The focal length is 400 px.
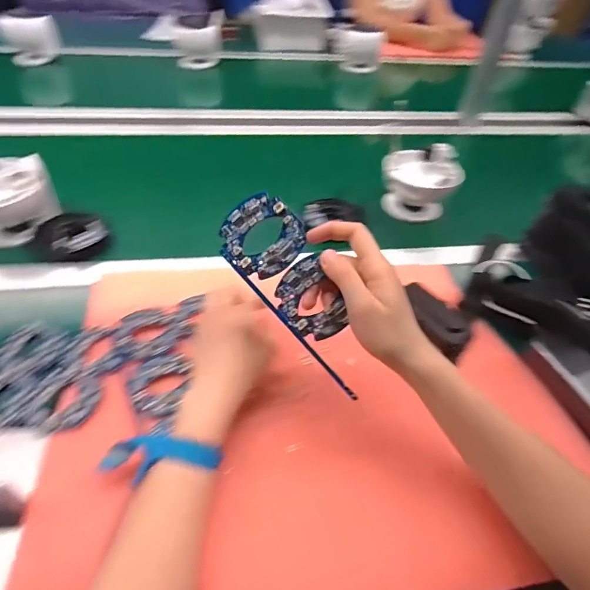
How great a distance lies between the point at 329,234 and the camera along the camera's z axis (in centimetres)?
33.6

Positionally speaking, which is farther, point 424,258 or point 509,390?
point 424,258

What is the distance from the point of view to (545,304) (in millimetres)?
464

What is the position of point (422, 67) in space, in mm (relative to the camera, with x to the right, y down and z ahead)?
(376, -674, 1182)

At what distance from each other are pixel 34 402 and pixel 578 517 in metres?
0.465

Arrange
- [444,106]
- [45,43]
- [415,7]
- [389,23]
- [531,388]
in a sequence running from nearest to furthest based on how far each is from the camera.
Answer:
[531,388] < [45,43] < [444,106] < [389,23] < [415,7]

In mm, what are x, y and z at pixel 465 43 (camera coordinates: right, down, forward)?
(520, -765, 1216)

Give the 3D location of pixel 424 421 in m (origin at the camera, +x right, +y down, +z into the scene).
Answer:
(0.124, 0.121, 0.383)

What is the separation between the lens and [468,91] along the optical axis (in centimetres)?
100.3

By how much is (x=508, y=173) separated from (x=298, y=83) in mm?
818

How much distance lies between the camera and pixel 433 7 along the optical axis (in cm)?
158.6

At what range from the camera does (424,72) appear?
1.202 meters

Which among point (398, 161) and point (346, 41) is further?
point (346, 41)

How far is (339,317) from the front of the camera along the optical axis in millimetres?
334

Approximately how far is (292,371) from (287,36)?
1.279 metres

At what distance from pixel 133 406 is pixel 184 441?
0.315 ft

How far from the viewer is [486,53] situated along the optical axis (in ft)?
3.021

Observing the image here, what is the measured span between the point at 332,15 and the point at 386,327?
4.250 feet

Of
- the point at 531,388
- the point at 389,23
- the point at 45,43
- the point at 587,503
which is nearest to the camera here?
the point at 587,503

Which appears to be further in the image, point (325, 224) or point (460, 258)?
point (460, 258)

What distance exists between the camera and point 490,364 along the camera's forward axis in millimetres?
478

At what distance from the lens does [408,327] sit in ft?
1.020

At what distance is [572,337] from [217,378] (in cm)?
39.2
